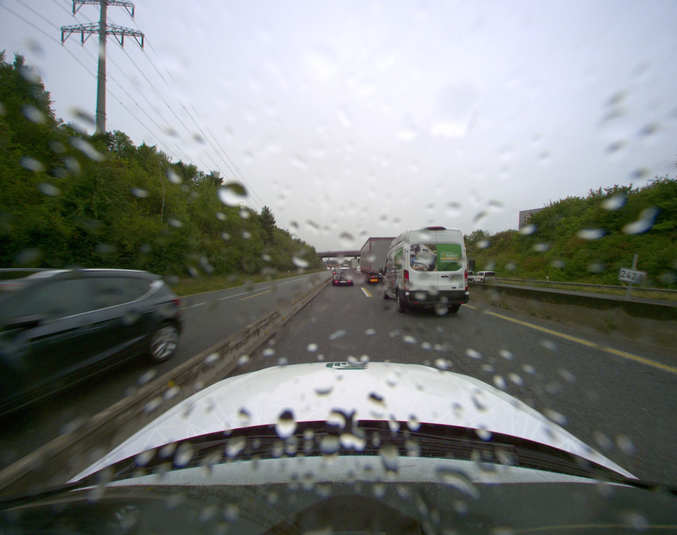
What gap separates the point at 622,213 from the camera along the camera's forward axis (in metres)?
29.4

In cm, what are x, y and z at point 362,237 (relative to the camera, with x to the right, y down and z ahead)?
(153, -230, 2063)

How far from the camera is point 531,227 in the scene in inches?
1915

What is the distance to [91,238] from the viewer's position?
39.5 ft

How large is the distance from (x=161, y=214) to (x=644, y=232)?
49857mm

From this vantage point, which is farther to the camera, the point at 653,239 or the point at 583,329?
the point at 653,239

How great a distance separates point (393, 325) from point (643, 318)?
17.1 feet

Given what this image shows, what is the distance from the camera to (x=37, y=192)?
11777 millimetres

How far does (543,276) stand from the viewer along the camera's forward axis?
114 ft

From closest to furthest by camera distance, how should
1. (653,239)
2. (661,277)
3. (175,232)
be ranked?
1. (175,232)
2. (661,277)
3. (653,239)

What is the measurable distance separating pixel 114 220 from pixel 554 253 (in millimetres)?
49238

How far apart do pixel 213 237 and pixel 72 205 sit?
49.9 feet

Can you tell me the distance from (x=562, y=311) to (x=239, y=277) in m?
27.4

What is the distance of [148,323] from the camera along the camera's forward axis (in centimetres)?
377

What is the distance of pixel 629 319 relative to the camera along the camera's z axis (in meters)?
5.45

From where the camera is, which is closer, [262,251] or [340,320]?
[340,320]

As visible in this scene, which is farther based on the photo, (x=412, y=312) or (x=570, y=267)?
(x=570, y=267)

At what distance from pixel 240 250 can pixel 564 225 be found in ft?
160

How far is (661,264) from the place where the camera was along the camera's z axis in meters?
21.9

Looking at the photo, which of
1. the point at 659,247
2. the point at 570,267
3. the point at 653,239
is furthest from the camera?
the point at 570,267

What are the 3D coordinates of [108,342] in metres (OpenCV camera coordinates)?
(-2.92, 0.93, 3.14)

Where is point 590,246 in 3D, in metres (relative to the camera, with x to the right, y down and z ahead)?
(30.63, -2.38, 31.43)

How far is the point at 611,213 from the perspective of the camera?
3023 cm
